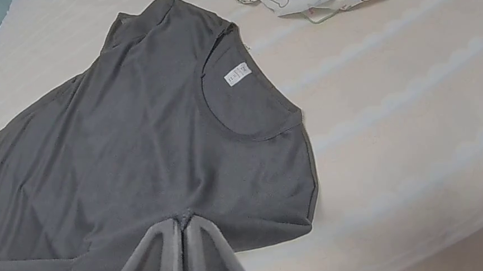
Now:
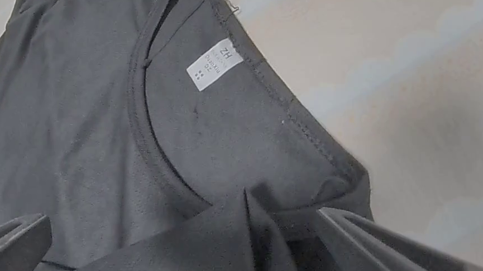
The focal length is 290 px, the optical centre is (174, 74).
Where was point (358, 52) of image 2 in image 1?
[303, 67]
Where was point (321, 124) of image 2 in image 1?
[285, 97]
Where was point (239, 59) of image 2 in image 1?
[249, 71]
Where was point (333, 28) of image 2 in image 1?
[293, 57]
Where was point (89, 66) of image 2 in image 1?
[168, 77]
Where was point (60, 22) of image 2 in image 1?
[144, 53]
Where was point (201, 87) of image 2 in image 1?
[231, 85]
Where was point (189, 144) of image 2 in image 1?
[226, 109]
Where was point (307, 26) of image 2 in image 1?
[282, 56]
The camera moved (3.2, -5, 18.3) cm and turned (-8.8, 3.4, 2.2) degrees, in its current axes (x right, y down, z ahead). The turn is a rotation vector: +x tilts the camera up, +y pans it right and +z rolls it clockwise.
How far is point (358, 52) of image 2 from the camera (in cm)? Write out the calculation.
Same point in image 1: (303, 67)
Lens distortion: too large to triangulate
Depth by eye ≈ 13.4 cm
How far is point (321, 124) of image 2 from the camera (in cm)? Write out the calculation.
Same point in image 1: (285, 97)
Lens distortion: too large to triangulate
Depth by eye ≈ 12.7 cm
